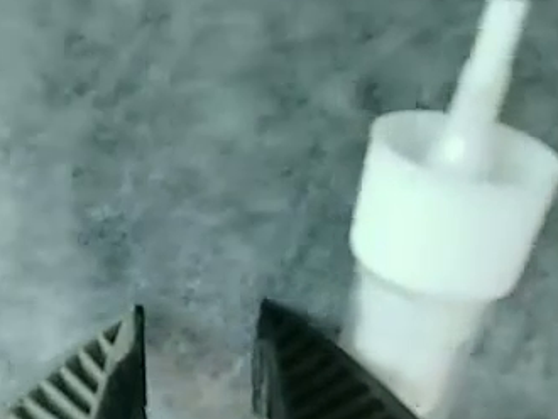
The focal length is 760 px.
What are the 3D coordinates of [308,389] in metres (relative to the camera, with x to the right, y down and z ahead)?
(0.004, 0.026, 0.109)

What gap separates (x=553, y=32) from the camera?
0.109m

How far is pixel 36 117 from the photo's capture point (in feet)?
0.361

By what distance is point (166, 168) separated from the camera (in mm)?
115

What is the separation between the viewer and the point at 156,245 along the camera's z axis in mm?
120

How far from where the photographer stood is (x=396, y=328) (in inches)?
4.72

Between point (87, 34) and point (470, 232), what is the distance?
0.060 meters

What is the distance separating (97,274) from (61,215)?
0.012m

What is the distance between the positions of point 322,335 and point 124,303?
0.108ft

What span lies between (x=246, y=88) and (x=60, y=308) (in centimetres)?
4.7

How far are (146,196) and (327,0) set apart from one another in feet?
0.128

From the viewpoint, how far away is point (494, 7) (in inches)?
4.23

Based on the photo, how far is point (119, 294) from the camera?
0.403ft

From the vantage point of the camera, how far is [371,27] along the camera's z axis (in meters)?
0.110

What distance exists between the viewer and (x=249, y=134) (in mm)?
114

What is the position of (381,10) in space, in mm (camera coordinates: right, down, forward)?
(14, -27, 109)

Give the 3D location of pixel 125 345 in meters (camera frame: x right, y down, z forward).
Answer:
(-0.023, 0.021, 0.113)
